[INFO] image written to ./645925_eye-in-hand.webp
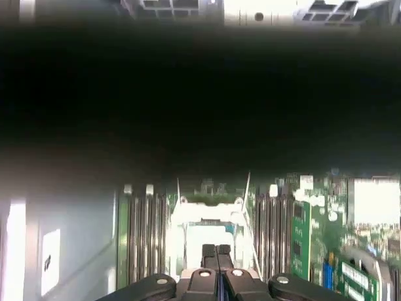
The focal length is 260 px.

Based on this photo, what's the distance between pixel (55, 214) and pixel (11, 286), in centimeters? 4.8
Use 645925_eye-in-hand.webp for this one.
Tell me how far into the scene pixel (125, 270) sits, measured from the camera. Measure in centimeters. 25.1
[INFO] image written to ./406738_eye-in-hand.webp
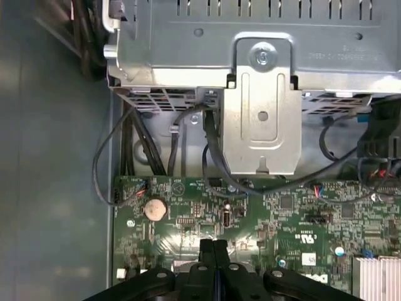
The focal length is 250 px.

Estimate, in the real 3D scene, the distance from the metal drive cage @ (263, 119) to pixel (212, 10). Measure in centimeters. 7.5
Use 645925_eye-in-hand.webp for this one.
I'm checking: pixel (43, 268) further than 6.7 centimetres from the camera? Yes
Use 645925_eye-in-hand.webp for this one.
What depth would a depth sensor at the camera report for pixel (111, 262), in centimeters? 24.4
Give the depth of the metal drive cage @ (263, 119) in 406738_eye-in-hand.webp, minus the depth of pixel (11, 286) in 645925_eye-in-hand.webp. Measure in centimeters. 4.7
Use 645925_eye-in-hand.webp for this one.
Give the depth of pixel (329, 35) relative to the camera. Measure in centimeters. 23.4
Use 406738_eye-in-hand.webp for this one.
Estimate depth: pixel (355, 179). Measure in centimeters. 24.2
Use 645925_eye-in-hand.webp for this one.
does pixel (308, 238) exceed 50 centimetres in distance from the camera No
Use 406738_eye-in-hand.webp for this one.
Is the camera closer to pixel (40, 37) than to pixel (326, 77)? Yes
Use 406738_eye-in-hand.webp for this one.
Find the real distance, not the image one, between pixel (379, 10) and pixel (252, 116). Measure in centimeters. 10.3
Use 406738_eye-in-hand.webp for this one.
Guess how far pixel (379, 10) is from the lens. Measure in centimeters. 15.3
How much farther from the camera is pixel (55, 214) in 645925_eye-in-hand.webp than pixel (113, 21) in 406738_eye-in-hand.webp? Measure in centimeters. 5.7
